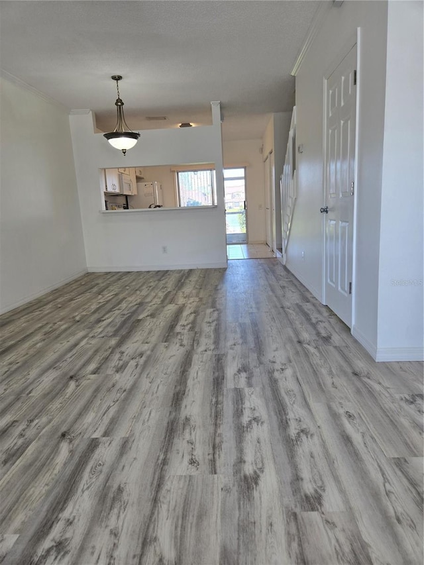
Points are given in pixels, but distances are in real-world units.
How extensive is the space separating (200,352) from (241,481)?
123 cm

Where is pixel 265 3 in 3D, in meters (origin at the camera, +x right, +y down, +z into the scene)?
(0.46, -2.41, 2.89)

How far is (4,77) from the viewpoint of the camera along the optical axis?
4.01 meters

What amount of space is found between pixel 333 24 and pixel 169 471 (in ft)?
11.4

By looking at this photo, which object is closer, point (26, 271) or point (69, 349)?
point (69, 349)

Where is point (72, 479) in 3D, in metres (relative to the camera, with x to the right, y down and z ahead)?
(-0.56, 0.79, 1.35)

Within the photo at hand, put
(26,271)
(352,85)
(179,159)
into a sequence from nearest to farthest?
(352,85) < (26,271) < (179,159)

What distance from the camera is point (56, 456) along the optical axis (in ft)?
4.87

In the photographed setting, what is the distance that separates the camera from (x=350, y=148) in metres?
2.50

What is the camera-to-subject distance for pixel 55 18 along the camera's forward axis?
2971 millimetres

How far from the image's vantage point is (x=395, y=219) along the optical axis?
6.64 ft

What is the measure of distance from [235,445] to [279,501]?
0.33 meters

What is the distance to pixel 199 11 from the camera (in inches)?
116

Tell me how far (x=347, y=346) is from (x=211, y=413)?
1229 mm

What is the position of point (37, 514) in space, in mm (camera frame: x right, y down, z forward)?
(-624, 831, 1197)

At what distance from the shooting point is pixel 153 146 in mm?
5758

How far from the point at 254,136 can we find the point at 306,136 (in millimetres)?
4862

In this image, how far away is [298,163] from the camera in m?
4.38

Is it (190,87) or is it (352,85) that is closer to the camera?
(352,85)

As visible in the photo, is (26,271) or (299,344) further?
(26,271)

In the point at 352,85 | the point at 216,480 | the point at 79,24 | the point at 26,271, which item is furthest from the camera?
the point at 26,271

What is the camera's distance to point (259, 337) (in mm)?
2709

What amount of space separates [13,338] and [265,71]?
14.1 ft
